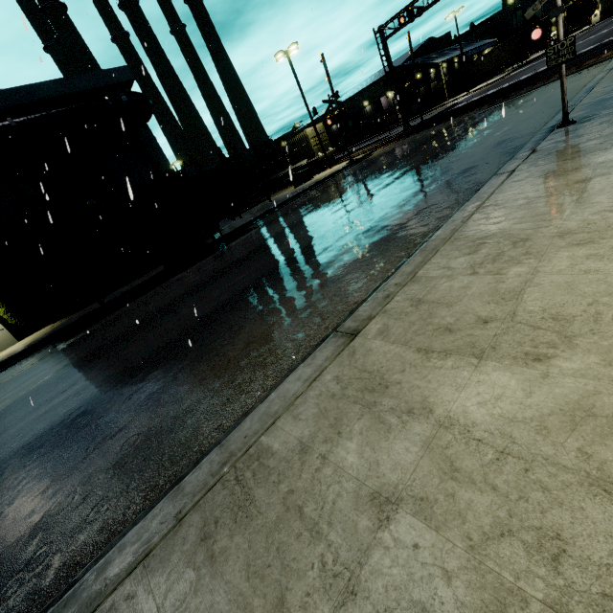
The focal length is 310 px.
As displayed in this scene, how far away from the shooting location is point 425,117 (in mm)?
35844

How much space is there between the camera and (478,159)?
886 cm

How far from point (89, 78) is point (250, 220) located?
1141 cm

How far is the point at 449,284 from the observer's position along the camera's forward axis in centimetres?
340

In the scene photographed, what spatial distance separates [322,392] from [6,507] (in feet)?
14.7

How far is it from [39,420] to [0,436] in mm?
1021

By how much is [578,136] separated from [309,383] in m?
7.18

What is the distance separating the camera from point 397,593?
1402 mm

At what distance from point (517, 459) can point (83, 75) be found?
2435cm

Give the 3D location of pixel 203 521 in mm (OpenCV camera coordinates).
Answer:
(-726, 1515, 2160)

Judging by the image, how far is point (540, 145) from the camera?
255 inches

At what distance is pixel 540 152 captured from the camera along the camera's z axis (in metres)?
6.03

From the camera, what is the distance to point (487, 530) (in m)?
1.46

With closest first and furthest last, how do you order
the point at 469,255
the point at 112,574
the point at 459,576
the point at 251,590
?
the point at 459,576
the point at 251,590
the point at 112,574
the point at 469,255

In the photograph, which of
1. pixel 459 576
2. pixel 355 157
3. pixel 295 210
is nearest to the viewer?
pixel 459 576

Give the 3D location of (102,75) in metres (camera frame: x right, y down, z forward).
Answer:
(-11.54, -13.11, 17.38)

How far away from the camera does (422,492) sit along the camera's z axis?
1.71 m

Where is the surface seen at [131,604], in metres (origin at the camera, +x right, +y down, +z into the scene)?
(-1.07, 1.83, 1.88)

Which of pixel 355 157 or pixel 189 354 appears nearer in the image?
pixel 189 354

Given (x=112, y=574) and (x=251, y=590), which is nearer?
(x=251, y=590)

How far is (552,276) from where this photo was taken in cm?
279

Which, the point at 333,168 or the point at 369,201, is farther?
the point at 333,168

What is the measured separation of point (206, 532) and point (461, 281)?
3.25 metres
